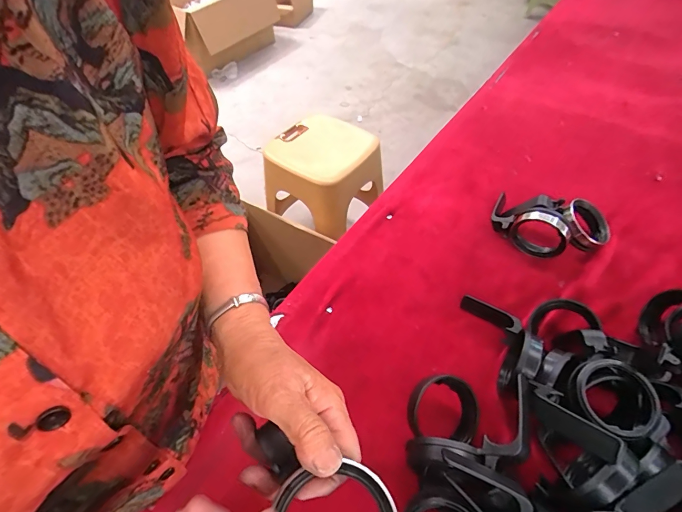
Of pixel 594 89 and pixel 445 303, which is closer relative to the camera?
pixel 445 303

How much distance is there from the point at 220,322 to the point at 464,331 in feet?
0.976

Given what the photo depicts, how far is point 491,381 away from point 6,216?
0.426 metres

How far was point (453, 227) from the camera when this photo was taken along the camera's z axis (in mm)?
566

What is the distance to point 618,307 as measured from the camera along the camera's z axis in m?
0.474

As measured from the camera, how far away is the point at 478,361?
1.406 feet

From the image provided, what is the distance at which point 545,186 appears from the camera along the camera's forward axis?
62.1cm

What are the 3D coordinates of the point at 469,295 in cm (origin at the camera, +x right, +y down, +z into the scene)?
(16.2, 5.0, 47.8)

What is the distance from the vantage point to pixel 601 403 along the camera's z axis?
0.400 metres

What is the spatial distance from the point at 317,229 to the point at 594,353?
31.43 inches

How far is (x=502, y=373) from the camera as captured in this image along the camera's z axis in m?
0.414

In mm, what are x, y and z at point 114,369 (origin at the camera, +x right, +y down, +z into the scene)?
(-114, 57, 191)

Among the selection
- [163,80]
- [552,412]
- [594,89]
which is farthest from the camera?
[594,89]

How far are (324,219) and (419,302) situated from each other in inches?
24.35

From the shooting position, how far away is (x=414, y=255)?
21.18 inches

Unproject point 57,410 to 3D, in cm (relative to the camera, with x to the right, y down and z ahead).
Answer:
(-12.5, 6.8, 16.6)

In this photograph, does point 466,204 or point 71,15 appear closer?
point 71,15

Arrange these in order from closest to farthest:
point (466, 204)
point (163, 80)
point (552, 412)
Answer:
point (163, 80) < point (552, 412) < point (466, 204)

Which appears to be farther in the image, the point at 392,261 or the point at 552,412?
the point at 392,261

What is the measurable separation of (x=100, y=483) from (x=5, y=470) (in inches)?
3.67

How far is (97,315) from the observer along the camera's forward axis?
0.600 ft

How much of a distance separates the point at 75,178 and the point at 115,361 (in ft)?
0.299

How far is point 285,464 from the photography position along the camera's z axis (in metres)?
0.227
